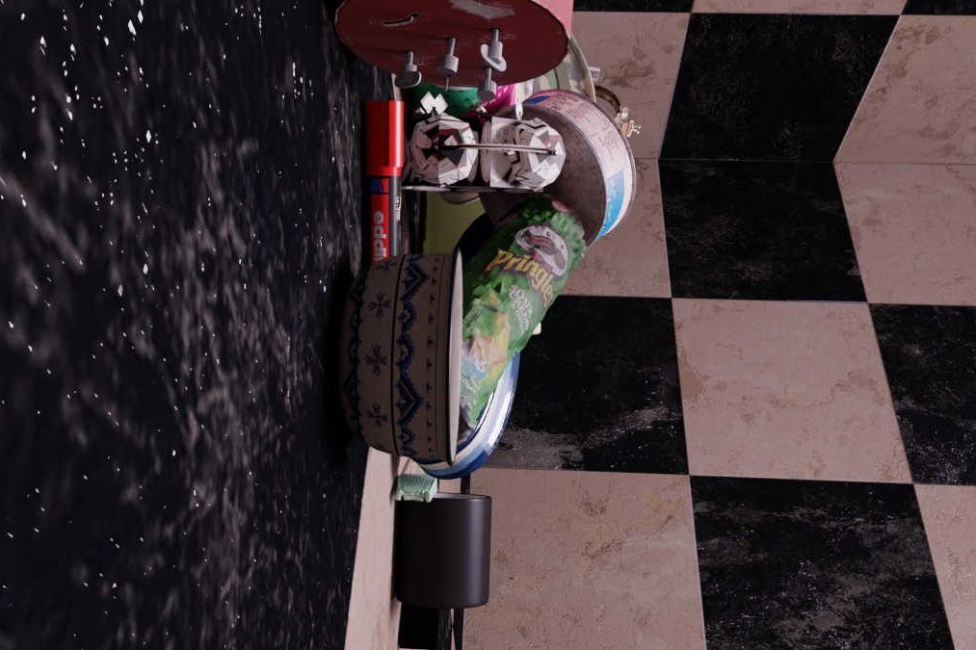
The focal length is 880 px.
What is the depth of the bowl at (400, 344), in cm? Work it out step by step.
Opposite edges: (404, 254), (398, 456)
Physical size across the view ≈ 10.7 cm
Size in pixels = √((404 − 398)² + (456 − 254)²) = 202 px
Depth = focal length × physical size ÷ size in pixels = 880 × 10.7 ÷ 202 = 46.6 cm
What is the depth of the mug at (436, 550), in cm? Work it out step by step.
Opposite edges: (442, 492), (442, 609)
Physical size across the view ≈ 10.0 cm
Size in pixels = 609 − 492 = 117 px
Depth = focal length × physical size ÷ size in pixels = 880 × 10.0 ÷ 117 = 75.2 cm
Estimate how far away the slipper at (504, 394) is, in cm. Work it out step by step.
Opposite edges: (484, 213), (440, 479)
Physical size across the view ≈ 22.9 cm
Size in pixels = √((484 − 440)² + (479 − 213)²) = 270 px
Depth = focal length × physical size ÷ size in pixels = 880 × 22.9 ÷ 270 = 74.6 cm
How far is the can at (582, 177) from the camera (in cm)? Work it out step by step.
Opposite edges: (559, 89), (497, 221)
Physical size across the view ≈ 11.8 cm
Size in pixels = √((559 − 497)² + (221 − 89)²) = 146 px
Depth = focal length × physical size ÷ size in pixels = 880 × 11.8 ÷ 146 = 71.1 cm
